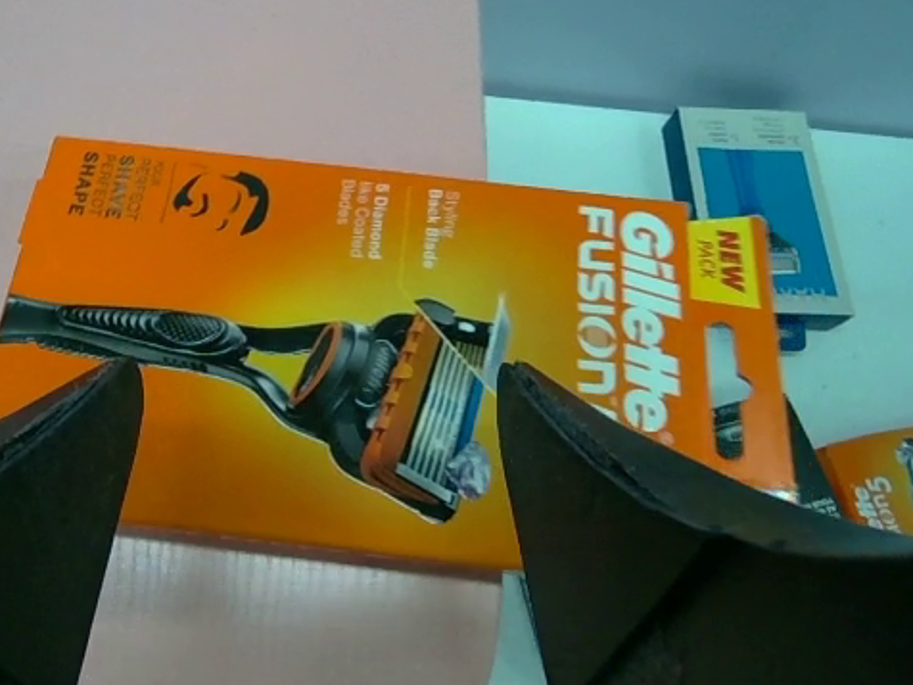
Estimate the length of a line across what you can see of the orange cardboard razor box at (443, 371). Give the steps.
Real size ≈ 19.3 cm
Edge pixels: (0, 323), (783, 408)
Size in the image = √((783 − 0)² + (408 − 323)²) = 788 px
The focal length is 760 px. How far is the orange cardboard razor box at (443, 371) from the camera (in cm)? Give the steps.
Distance from the camera = focal length × real size / size in the image = 760 × 19.3 / 788 = 18.6 cm
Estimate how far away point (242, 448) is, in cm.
17.3
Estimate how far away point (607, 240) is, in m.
0.196
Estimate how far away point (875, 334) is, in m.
0.603
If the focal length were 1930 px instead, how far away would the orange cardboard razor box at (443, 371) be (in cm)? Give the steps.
Distance from the camera = focal length × real size / size in the image = 1930 × 19.3 / 788 = 47.3 cm
